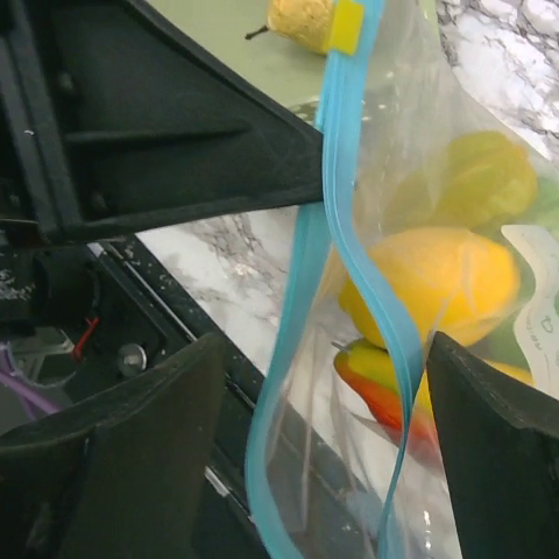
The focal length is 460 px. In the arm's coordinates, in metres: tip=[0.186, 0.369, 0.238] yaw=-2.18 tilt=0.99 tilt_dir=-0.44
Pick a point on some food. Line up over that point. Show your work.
Food: at (302, 22)
Going straight down, the gripper lands at: (404, 332)
Error right in the picture ≈ -0.062 m
Error up in the picture ≈ 0.229 m
Picture right, in the arm's axes = (cos(yaw), sin(yaw)) = (cos(-2.18), sin(-2.18)) = (-0.572, -0.820)
Picture up, in the arm's axes = (-sin(yaw), cos(yaw)) = (0.820, -0.572)
Move = error right × picture right + error up × picture up = -0.062 × (-0.572, -0.820) + 0.229 × (0.820, -0.572) = (0.223, -0.080) m
Goal = tip + move = (0.186, 0.369) + (0.223, -0.080) = (0.409, 0.289) m
Length of the move = √(0.223² + (-0.080)²) = 0.237 m
Lined up before the move (within 0.02 m)? 0.237 ≥ 0.02, so no
